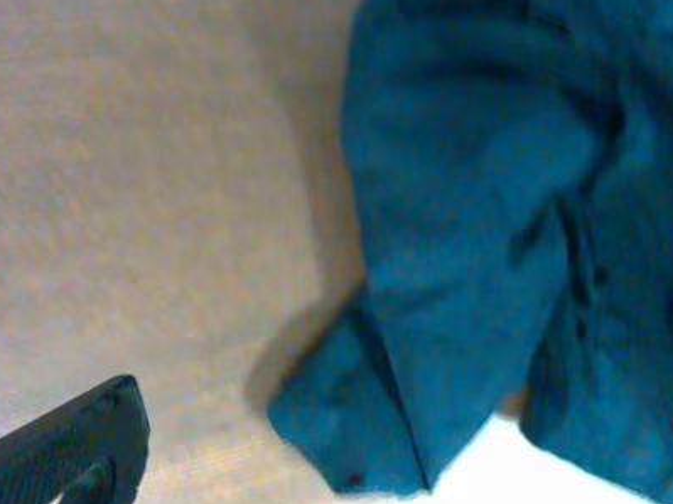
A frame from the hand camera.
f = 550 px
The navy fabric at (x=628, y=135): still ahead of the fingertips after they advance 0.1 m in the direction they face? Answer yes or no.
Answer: Yes
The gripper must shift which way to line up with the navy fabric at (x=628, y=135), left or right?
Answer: right
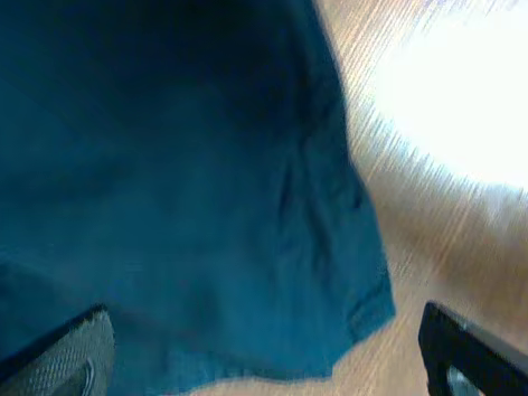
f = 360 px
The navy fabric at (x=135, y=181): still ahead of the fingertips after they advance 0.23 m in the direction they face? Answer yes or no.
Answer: No
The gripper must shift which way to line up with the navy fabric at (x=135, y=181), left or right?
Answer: left
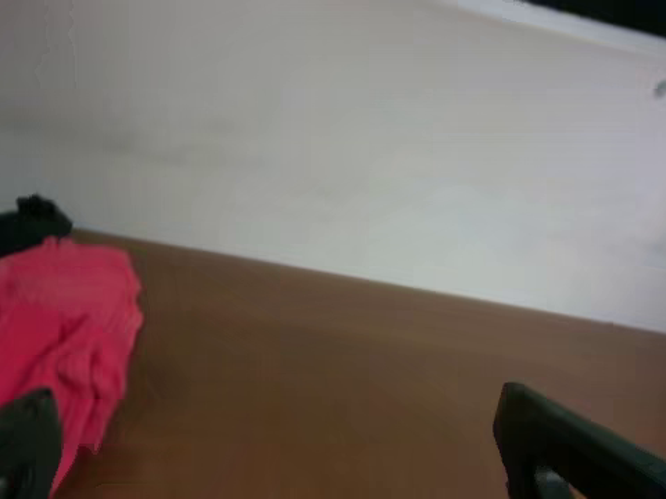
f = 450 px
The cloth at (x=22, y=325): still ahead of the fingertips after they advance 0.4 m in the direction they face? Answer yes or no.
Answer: No
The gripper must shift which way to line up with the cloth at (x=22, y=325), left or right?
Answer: left
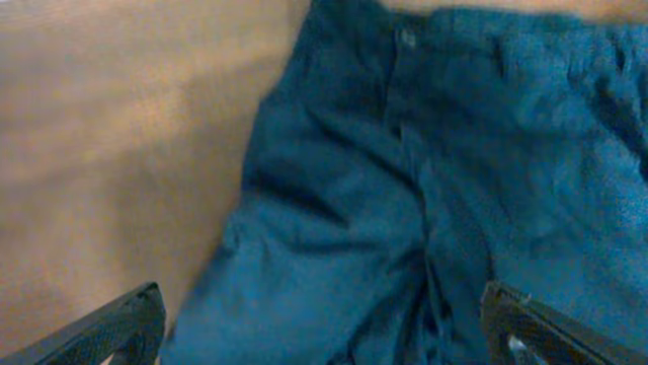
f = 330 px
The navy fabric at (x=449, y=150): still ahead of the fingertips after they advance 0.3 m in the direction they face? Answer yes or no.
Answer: No
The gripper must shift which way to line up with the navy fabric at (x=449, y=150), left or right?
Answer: right
